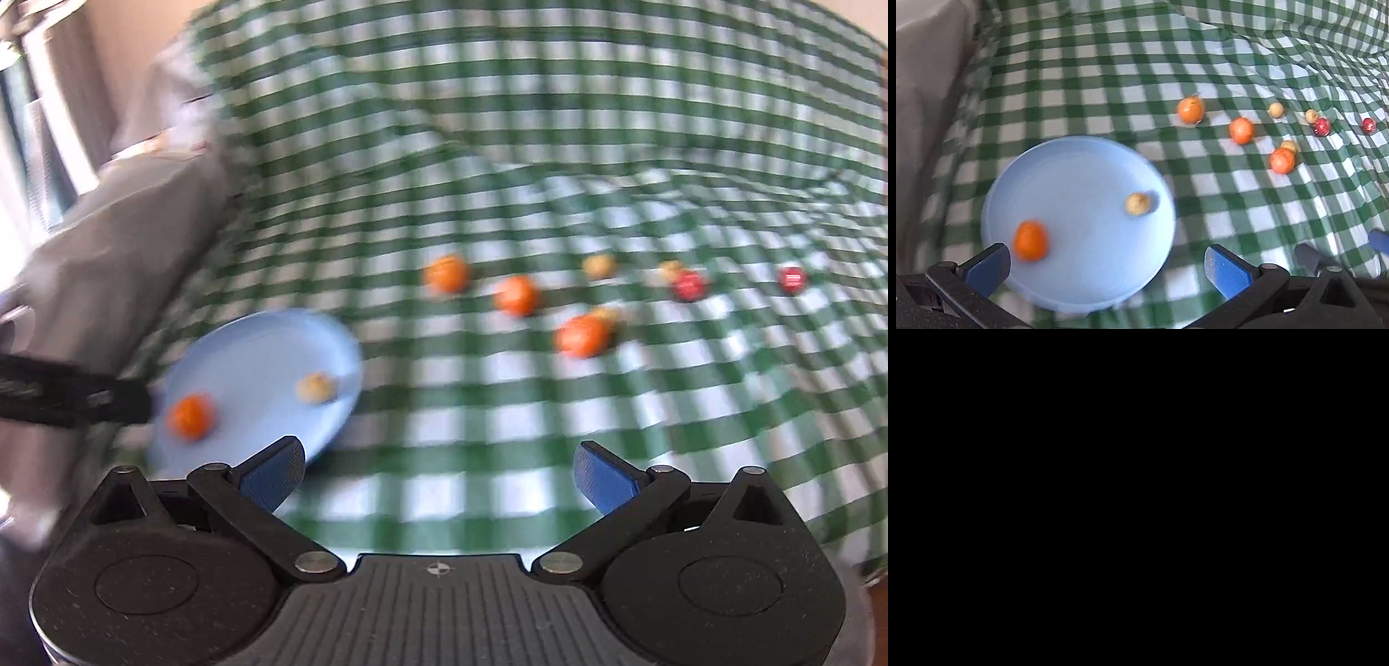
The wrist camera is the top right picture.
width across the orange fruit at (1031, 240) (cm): 3
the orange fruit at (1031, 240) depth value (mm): 267
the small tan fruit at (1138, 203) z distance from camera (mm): 307
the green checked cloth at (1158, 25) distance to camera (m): 0.50
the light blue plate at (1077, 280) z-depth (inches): 11
